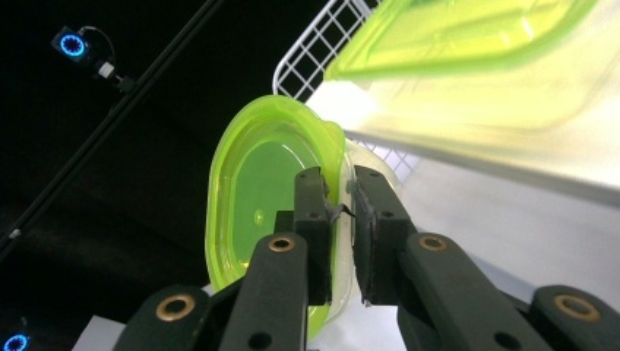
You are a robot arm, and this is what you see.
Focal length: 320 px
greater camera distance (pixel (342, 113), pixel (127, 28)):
Pixel (127, 28)
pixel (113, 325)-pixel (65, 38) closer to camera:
Pixel (65, 38)
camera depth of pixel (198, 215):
126.4 cm
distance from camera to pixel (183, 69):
108.4 cm
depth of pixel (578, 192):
12.1 cm
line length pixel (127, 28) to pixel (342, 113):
101.2 cm
